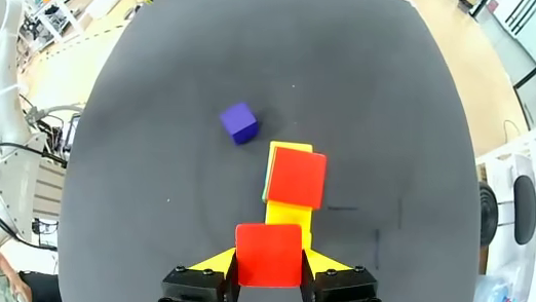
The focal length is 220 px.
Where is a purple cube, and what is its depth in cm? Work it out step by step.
Position in the image: (240, 122)
Edges: (228, 131), (253, 114)
Size in pixels = √((253 − 228)² + (131 − 114)²) = 30 px
True size ≈ 3.1 cm
Depth = focal length × true size ÷ size in pixels = 220 × 3.1 ÷ 30 = 22.7 cm
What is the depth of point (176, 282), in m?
0.07
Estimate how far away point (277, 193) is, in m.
0.11
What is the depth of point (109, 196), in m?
0.22
